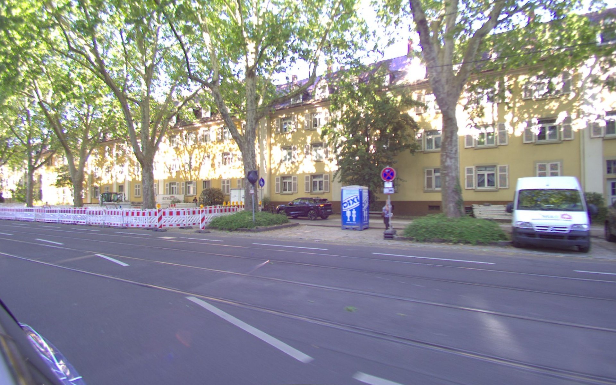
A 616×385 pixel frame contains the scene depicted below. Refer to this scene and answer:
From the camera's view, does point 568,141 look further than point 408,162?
No

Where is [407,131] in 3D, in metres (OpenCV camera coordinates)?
(8.31, -4.66, 25.35)

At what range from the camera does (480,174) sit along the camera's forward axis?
2315cm

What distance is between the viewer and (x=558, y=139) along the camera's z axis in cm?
2045

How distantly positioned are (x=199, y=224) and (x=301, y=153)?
1591 centimetres

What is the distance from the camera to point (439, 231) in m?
11.7

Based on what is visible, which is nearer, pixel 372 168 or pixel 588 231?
pixel 588 231

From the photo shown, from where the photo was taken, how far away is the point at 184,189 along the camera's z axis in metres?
38.5

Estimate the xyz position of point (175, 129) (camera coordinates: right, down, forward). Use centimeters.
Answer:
(-1545, -732, 3878)

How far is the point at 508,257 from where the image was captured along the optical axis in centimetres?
859

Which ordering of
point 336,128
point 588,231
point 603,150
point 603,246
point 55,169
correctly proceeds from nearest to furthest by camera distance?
point 588,231 → point 603,246 → point 603,150 → point 336,128 → point 55,169

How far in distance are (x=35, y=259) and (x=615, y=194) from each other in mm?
27882

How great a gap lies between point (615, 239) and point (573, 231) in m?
4.57

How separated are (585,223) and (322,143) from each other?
2170 cm

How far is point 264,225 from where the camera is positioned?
55.5 ft

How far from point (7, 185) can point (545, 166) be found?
305 feet

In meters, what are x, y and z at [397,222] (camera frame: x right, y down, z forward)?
(5.81, 1.86, 19.72)

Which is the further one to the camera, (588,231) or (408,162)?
(408,162)

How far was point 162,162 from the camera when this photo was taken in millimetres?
40778

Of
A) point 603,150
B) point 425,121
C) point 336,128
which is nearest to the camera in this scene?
point 603,150

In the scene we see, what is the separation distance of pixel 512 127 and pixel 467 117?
7971 mm

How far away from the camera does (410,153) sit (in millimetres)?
25269

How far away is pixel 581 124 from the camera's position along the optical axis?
19.9 meters
